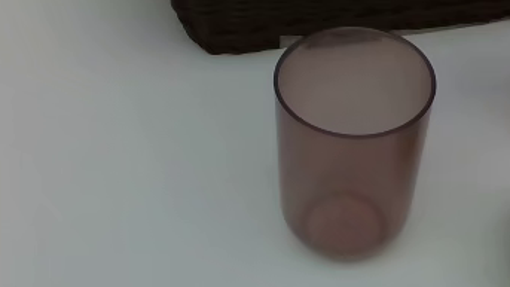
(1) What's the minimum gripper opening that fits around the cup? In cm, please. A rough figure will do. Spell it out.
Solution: Seven centimetres.
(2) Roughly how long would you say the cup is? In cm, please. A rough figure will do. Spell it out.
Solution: Twelve centimetres.
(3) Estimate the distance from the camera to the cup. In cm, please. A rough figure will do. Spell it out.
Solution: Thirty-nine centimetres.
